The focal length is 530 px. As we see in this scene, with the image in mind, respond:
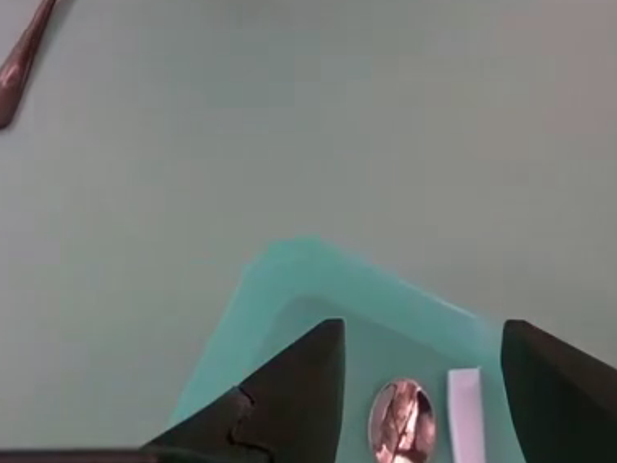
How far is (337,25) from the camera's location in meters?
0.29

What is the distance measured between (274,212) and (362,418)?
10.4cm

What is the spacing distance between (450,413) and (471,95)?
16.4cm

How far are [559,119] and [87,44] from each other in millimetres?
247

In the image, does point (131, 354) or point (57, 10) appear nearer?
point (131, 354)

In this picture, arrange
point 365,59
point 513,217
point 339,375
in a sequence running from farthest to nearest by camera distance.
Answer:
point 365,59 → point 513,217 → point 339,375

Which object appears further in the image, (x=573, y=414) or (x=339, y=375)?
(x=339, y=375)

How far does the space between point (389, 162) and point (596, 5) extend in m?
0.16

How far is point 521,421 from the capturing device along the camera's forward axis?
0.09m

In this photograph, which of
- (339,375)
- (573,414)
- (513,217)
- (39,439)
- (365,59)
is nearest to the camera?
(573,414)

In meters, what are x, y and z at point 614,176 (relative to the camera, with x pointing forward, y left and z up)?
(0.265, -0.164, 0.030)

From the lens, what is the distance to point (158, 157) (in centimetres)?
26.6

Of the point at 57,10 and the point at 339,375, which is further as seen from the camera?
the point at 57,10

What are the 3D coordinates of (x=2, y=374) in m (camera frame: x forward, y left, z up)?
(0.240, 0.129, -0.061)

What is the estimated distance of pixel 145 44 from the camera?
0.28 meters

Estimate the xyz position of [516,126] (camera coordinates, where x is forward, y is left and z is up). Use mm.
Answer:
(272, -112, 56)

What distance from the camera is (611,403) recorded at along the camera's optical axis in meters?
0.06

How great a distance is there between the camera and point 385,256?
25.3 cm

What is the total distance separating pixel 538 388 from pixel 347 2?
0.844ft

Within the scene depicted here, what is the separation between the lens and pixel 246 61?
28.0 centimetres

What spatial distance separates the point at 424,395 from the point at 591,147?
6.35 inches

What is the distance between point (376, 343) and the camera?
242 millimetres

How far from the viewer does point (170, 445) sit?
6.1cm
